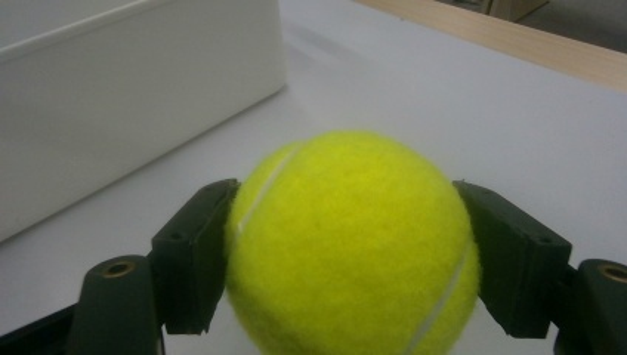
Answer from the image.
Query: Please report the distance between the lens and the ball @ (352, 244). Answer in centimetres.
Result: Estimated at 6 cm.
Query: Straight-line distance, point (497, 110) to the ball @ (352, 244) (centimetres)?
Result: Around 22 cm.
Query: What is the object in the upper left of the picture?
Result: A white box or tray
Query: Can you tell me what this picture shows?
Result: A yellow-green tennis ball sits between the black fingers of a gripper, with a white surface and a white box-like object behind it.
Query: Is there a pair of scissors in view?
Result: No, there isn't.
